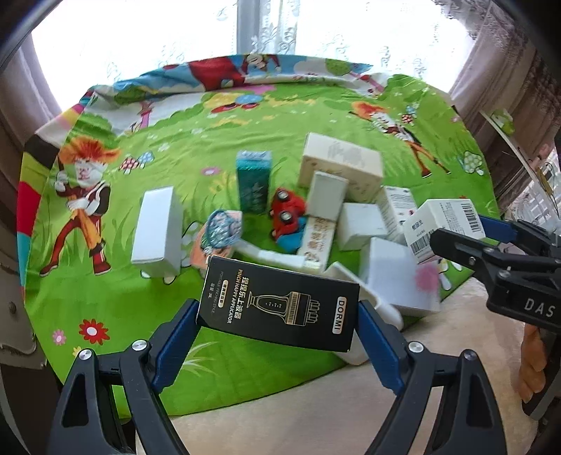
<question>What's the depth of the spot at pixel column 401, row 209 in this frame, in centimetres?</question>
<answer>21.3 cm</answer>
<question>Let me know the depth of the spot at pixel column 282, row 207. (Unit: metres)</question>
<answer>0.209 m</answer>
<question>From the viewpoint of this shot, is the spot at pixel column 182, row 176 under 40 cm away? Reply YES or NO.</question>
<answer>YES</answer>
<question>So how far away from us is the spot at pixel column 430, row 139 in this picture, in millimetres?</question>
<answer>365 mm</answer>
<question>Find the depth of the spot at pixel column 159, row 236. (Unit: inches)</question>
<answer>6.8 in</answer>
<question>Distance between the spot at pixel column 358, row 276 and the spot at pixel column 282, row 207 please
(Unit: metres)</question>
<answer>0.106 m</answer>
